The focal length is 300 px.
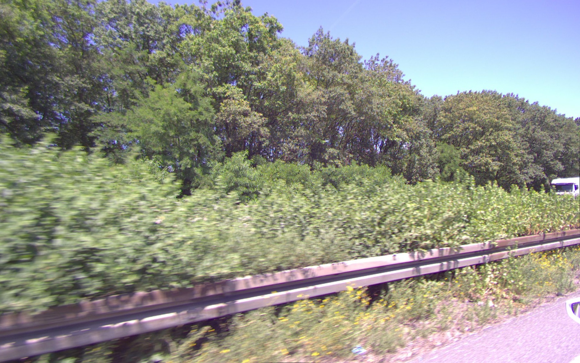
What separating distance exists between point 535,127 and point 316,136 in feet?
175

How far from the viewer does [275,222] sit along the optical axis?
402 centimetres

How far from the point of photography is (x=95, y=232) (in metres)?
2.19

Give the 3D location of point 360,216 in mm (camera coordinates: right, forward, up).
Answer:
(890, 3864, -409)

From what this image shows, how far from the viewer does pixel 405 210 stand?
378cm

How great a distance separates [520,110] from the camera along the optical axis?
62.7 metres

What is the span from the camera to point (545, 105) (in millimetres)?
61837

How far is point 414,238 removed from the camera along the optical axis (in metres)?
3.58

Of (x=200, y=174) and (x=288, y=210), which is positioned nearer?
(x=288, y=210)

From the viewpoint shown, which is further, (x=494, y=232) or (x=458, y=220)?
(x=494, y=232)

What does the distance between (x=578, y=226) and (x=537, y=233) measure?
1.87 meters

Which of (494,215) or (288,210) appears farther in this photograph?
(494,215)

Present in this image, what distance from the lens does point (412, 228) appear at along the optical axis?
3.40 m

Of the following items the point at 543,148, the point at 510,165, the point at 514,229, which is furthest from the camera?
the point at 543,148

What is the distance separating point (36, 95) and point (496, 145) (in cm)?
6401

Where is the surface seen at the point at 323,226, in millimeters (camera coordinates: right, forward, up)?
(351, 3349, -459)

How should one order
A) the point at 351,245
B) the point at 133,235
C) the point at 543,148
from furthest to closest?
1. the point at 543,148
2. the point at 351,245
3. the point at 133,235

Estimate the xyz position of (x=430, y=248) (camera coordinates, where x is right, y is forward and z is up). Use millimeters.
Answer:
(1750, 3768, -793)

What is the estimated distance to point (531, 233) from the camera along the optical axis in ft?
16.8

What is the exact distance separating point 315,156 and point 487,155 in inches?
1211

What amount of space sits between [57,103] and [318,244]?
47.7m

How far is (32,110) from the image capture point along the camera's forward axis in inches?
1039

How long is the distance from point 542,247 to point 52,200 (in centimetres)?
749
